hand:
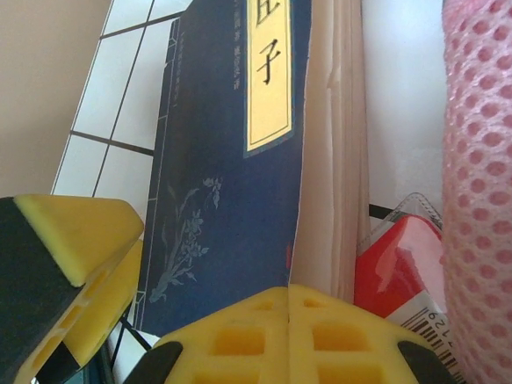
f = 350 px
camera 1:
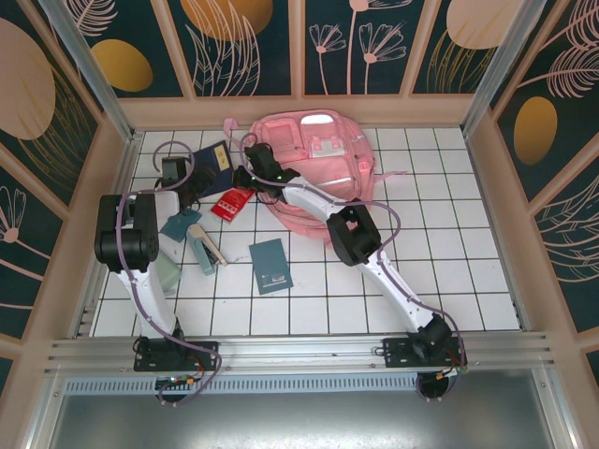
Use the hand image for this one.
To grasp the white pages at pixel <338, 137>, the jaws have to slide right.
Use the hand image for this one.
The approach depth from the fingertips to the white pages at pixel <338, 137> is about 35 mm.
